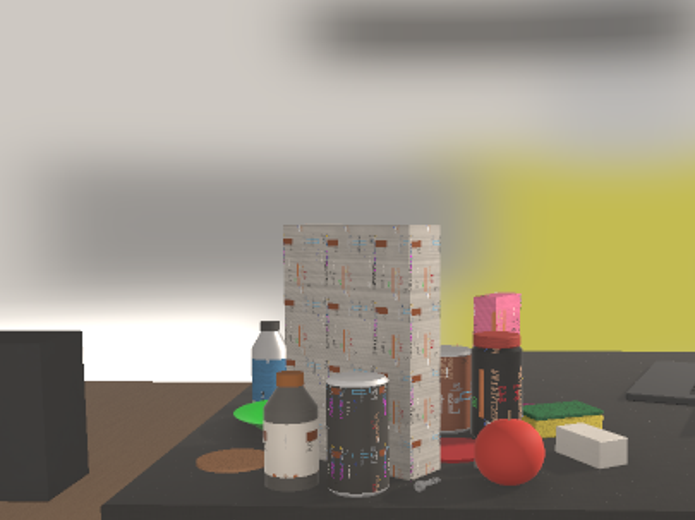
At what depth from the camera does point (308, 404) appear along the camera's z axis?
0.909 meters

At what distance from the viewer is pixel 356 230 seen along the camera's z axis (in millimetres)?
962

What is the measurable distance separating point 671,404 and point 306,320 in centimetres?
62.3

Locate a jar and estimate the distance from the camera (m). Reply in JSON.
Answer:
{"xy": [495, 378], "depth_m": 1.068}

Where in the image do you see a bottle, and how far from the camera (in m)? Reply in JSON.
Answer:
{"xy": [266, 359], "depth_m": 1.276}

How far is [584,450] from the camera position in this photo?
97.3cm

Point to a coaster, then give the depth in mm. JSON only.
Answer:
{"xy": [232, 460], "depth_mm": 1009}

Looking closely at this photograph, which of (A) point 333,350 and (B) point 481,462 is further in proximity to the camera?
(A) point 333,350

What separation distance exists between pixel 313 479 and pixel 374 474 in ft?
0.252

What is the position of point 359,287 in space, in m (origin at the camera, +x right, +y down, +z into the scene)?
(0.013, 0.031, 0.962)

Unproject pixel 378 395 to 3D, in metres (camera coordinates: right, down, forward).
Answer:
(0.031, 0.139, 0.873)

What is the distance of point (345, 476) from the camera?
872 mm

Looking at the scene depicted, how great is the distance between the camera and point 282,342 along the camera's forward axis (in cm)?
129.1

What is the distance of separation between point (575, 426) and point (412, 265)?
30.7cm

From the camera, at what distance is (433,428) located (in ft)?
3.123

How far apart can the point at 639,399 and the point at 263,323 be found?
0.594m

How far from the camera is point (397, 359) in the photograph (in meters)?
0.929

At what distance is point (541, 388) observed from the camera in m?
1.414
